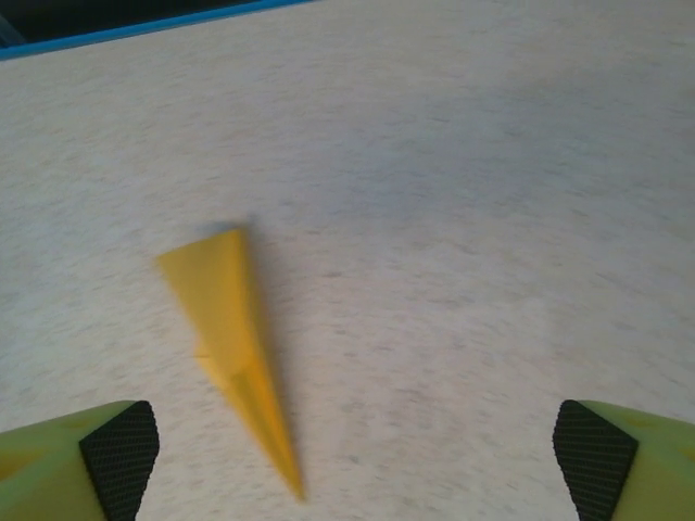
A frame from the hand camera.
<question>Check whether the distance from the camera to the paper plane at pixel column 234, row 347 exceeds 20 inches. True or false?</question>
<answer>false</answer>
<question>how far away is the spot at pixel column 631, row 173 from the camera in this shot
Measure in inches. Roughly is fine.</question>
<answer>roughly 12 inches</answer>
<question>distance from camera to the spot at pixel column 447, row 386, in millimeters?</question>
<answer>roughly 286 millimeters</answer>
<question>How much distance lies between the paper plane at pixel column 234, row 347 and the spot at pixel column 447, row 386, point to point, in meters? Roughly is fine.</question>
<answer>roughly 0.14 meters</answer>
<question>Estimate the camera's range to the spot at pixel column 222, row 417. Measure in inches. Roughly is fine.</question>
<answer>roughly 12 inches</answer>
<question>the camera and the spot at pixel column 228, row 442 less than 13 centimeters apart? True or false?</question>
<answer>false</answer>
